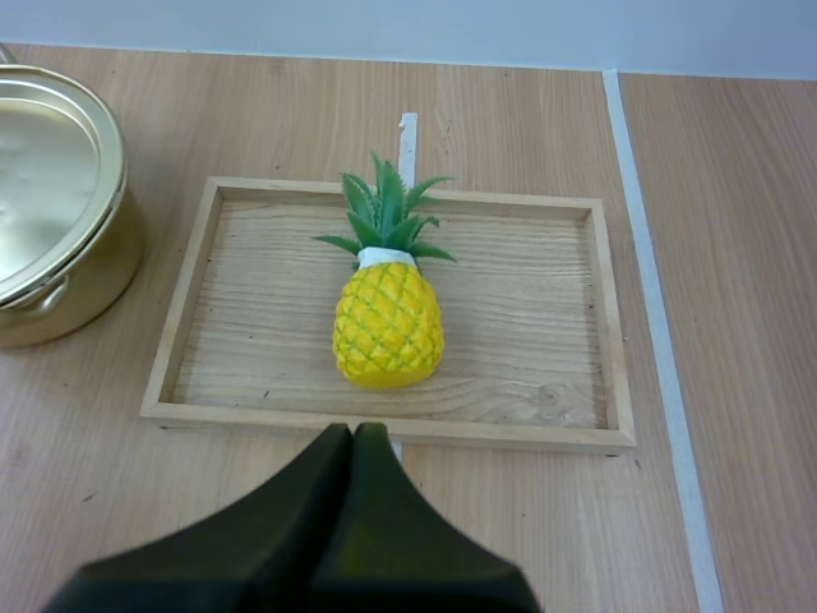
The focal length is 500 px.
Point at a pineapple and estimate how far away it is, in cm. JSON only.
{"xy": [387, 339], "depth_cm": 23.7}
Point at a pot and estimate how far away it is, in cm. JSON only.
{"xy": [69, 217], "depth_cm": 25.7}
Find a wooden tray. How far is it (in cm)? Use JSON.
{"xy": [531, 376], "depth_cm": 29.0}
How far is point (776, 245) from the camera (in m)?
0.341
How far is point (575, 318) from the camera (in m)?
0.306
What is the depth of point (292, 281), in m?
0.313
